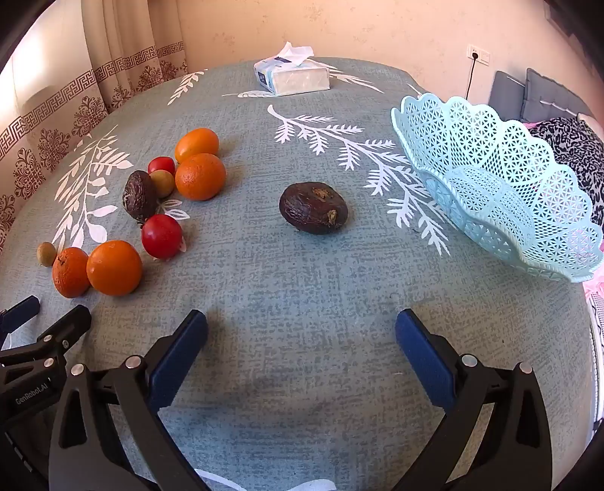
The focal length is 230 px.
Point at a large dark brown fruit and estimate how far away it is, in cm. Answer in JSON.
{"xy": [311, 207], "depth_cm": 12.3}
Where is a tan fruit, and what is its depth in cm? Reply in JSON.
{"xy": [162, 179], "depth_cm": 16.3}
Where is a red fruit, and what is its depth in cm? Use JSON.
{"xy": [162, 232], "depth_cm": 12.5}
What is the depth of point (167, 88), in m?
0.388
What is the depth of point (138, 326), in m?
0.106
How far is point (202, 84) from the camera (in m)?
0.370
